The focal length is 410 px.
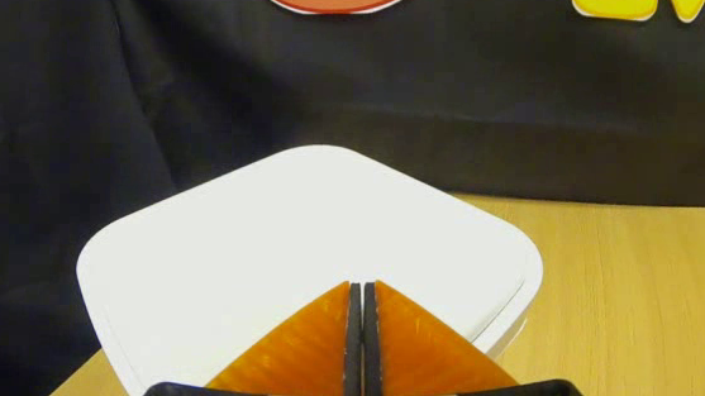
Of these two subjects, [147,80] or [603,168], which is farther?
[147,80]

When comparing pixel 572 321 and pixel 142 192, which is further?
pixel 142 192

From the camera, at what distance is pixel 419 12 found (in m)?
0.441

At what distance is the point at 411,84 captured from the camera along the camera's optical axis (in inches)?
19.80

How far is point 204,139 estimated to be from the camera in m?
0.701

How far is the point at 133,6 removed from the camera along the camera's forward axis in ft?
1.800

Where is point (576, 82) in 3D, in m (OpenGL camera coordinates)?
(0.281, 0.152, -0.431)

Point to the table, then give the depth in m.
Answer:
(677, 339), 0.343 m

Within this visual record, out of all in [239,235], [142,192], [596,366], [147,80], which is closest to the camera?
[239,235]

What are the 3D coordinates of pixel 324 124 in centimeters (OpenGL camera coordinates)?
(-4.2, 12.3, -59.1)

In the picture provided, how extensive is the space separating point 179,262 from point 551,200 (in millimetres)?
540

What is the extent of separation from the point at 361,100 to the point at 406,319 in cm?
45.7

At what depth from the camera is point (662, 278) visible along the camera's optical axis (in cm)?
42.6

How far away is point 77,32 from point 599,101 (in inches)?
32.16

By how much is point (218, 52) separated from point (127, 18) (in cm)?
21.1

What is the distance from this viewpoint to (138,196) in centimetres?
74.3

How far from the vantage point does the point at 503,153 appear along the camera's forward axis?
537mm

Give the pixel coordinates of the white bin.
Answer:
[309, 252]

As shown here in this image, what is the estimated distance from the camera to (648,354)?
0.344 meters
